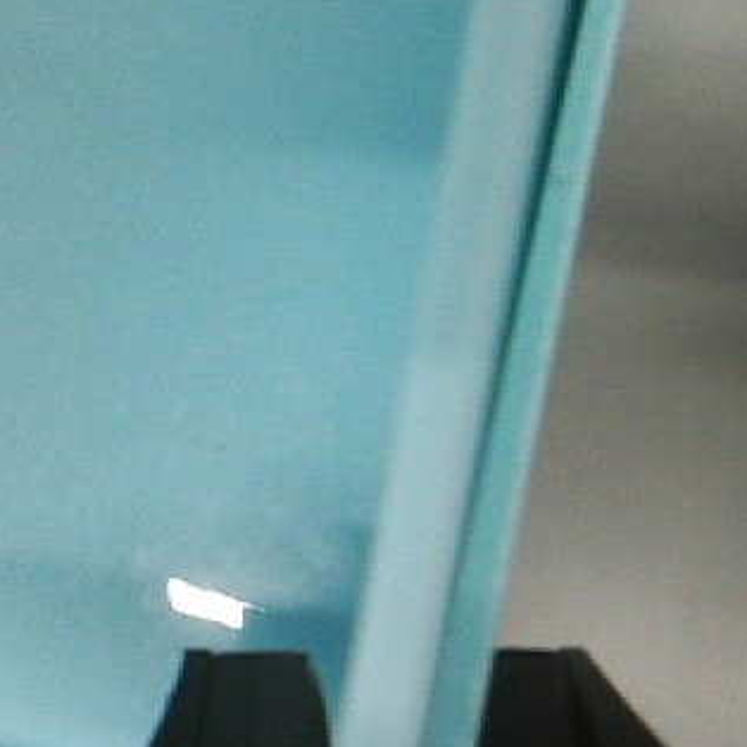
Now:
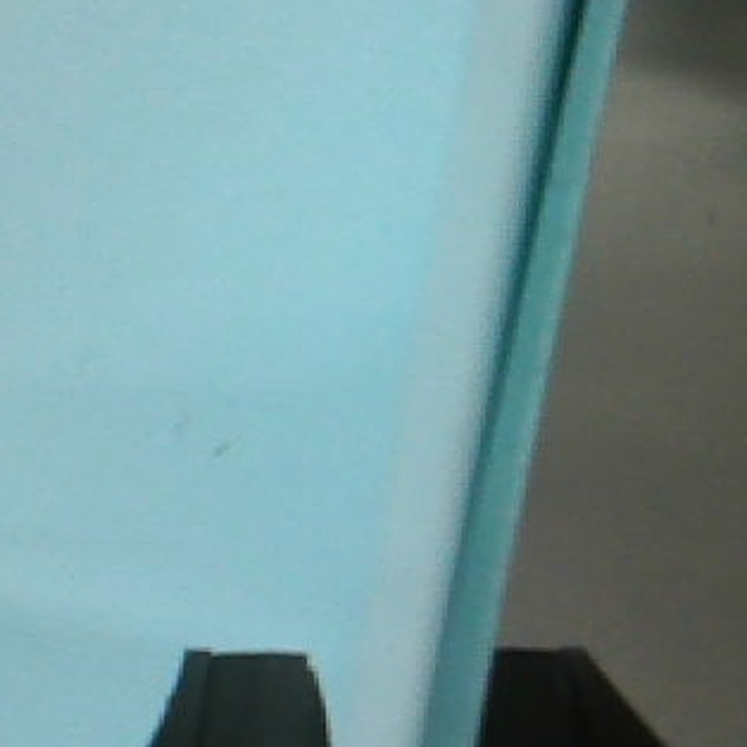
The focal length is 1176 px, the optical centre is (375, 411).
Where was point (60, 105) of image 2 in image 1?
[65, 104]
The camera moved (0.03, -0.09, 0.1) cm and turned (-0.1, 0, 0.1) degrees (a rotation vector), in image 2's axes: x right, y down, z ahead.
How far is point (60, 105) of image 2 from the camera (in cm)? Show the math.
Match in image 1: (65, 104)
Lens distortion: small
With the camera's turn undone = (65, 104) rotated by (0.1, 0, -0.1) degrees = (64, 102)
Parallax in x = 64 - 60 = 4 px, too small to triangulate
Depth by eye ≈ 20.9 cm
